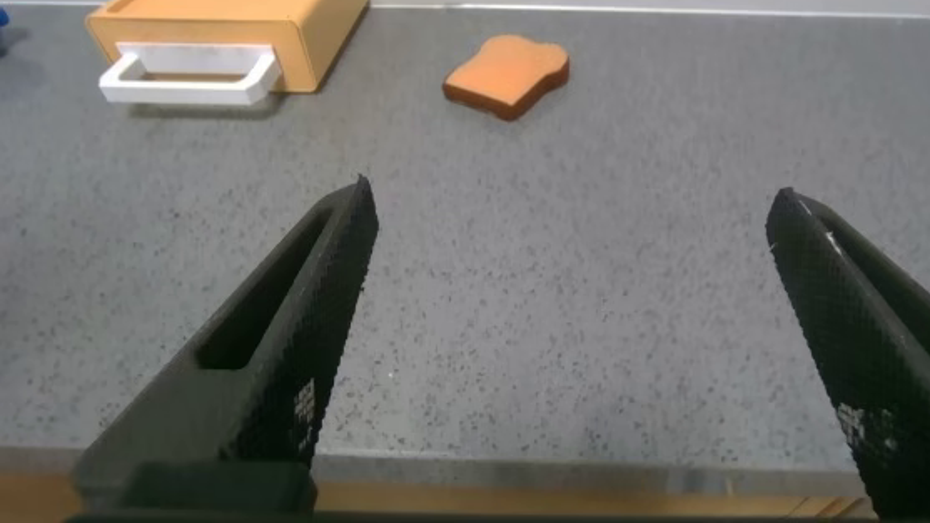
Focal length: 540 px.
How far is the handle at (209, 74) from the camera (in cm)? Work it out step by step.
Real size ≈ 15.4 cm
Edge pixels: (104, 74), (279, 74)
Size in pixels = 279 - 104 = 175 px
Depth = focal length · real size / size in pixels = 540 · 15.4 / 175 = 47.5 cm
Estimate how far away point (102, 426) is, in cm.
29.7
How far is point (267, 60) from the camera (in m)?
0.496
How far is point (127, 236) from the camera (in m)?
0.400
